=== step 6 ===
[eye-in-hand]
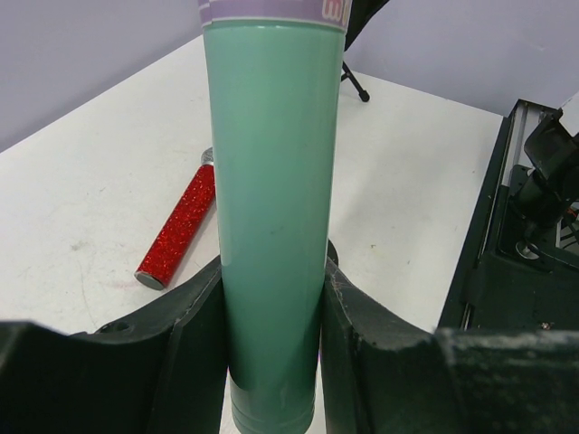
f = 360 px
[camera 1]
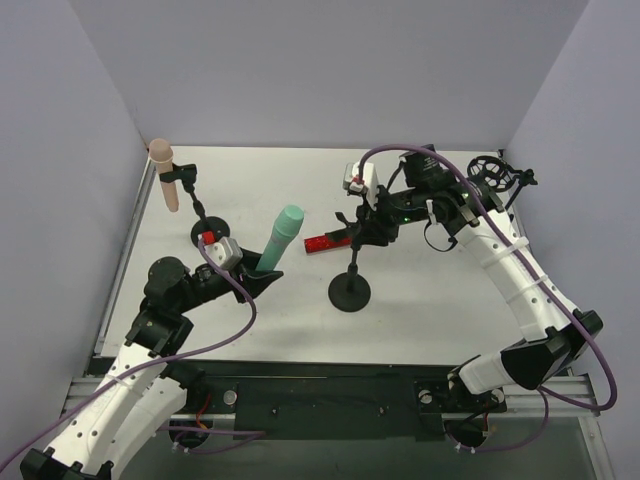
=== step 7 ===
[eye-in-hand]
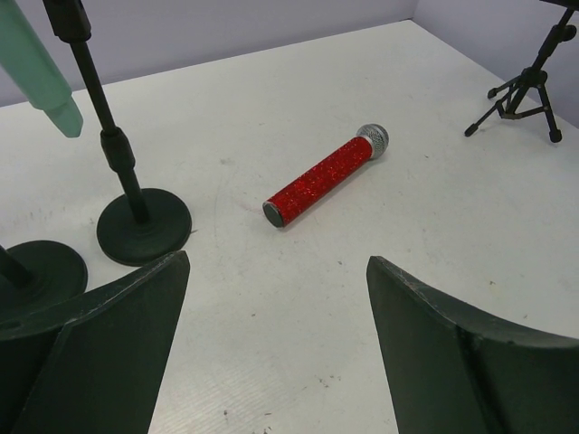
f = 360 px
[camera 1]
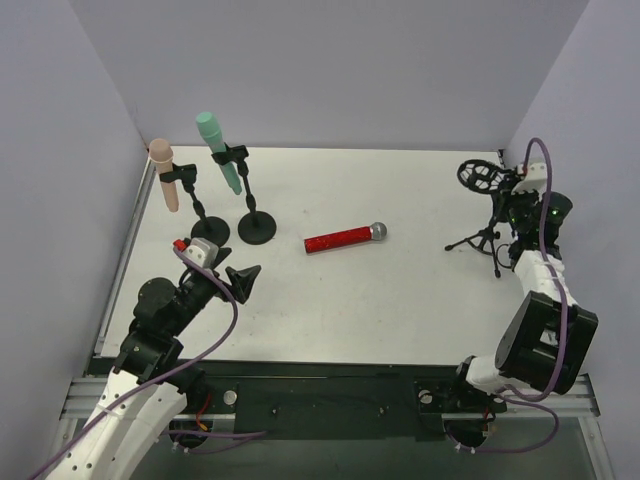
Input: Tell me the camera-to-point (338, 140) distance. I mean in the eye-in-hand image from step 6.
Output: Close to 0.614 metres.
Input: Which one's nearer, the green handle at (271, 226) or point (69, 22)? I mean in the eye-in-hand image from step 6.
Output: The green handle at (271, 226), by the look of it.
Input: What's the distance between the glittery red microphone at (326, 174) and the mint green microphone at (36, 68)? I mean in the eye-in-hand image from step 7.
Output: They're about 0.324 metres apart.
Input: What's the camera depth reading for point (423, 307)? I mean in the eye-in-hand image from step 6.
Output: It's about 0.422 metres away.
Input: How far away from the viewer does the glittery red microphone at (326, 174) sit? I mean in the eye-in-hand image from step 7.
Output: I'd say 0.474 metres.
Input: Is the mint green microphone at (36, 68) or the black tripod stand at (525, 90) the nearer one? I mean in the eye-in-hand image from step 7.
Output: That would be the mint green microphone.
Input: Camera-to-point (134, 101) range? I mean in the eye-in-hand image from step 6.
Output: Depth: 0.672 metres.
